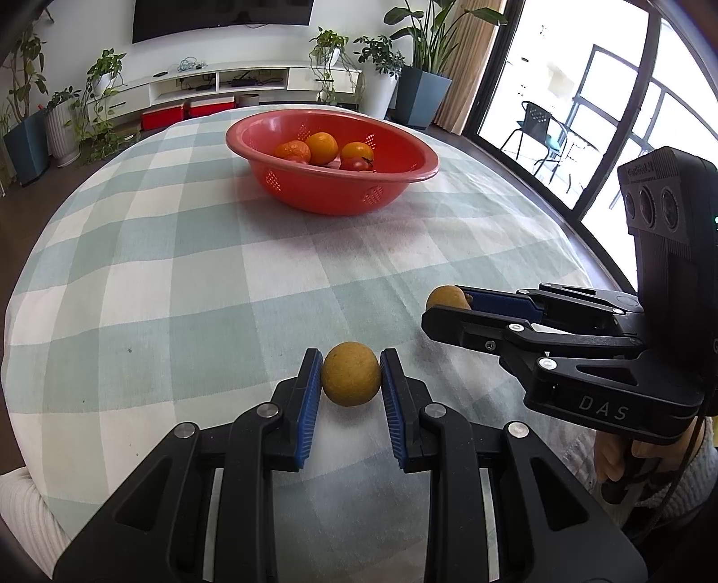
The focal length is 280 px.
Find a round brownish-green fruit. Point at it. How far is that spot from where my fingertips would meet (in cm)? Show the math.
Where the fingertips would meet: pixel (349, 360), depth ≈ 13.1 cm
Round brownish-green fruit: pixel (350, 369), depth ≈ 10.7 cm
Forward = object depth − fingertip depth = 10.7 − 13.1 = -2.4 cm
Right of the fingertips ≈ 0.0 cm
Down from the fingertips ≈ -0.2 cm
Total distance = √(forward² + right² + down²) = √((-2.4)² + 0.0² + (-0.2)²) = 2.4 cm
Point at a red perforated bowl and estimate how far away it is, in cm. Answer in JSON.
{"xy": [404, 160], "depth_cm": 26.8}
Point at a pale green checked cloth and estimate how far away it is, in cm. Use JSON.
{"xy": [170, 292], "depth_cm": 15.3}
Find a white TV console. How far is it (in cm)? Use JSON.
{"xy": [295, 81], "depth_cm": 151.2}
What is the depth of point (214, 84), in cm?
144.4
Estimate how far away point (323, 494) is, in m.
0.101
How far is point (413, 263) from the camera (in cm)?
21.5
